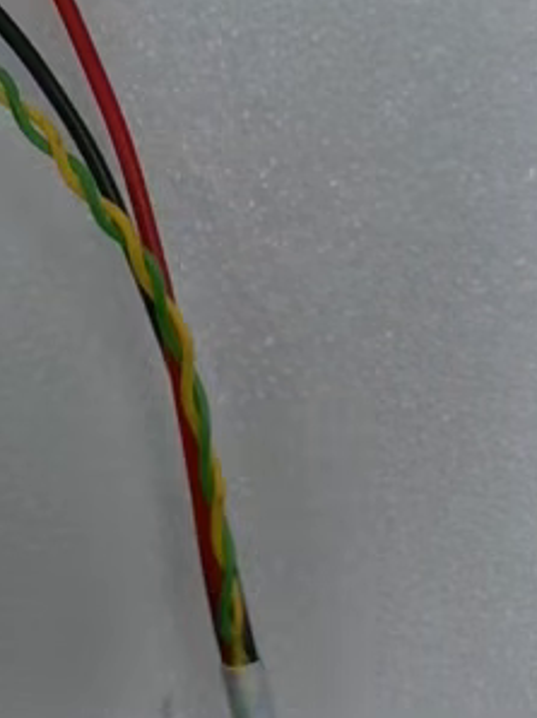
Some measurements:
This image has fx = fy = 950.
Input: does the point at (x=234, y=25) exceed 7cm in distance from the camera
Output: Yep.
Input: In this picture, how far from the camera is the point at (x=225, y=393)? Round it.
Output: The camera is 11cm from the point at (x=225, y=393).
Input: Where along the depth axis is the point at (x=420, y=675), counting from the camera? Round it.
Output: About 12cm.
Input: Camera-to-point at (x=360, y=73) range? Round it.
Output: Depth: 10cm.
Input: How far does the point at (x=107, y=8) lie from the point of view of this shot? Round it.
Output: I'd say 10cm.
